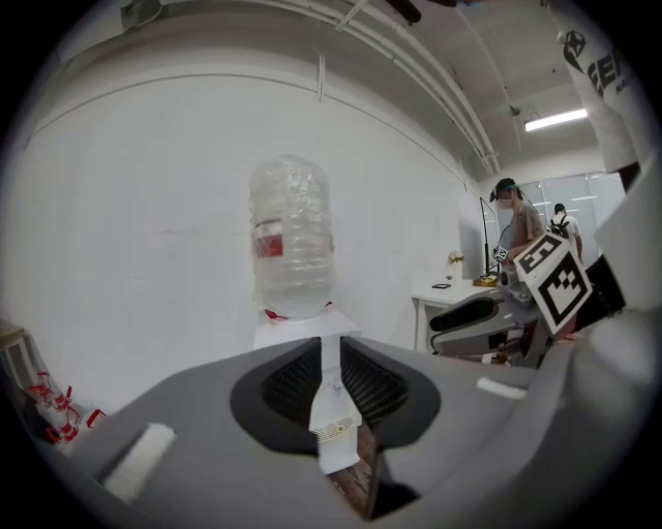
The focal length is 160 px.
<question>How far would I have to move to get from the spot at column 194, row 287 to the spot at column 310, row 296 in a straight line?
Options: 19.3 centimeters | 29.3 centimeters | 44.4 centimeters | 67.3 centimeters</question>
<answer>44.4 centimeters</answer>
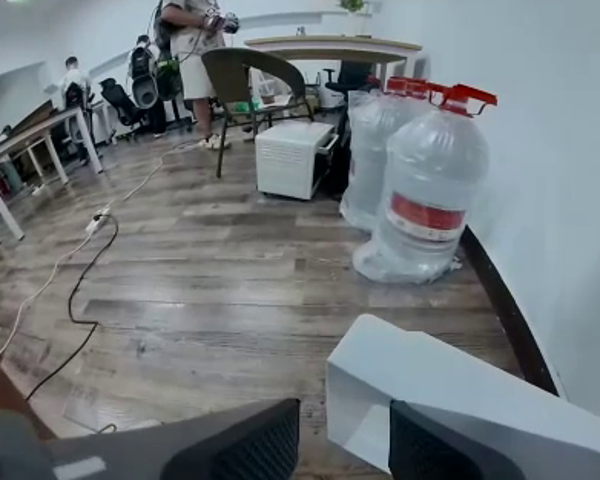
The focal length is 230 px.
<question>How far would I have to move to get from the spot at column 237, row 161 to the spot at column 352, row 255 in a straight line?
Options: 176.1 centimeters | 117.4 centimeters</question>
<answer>117.4 centimeters</answer>
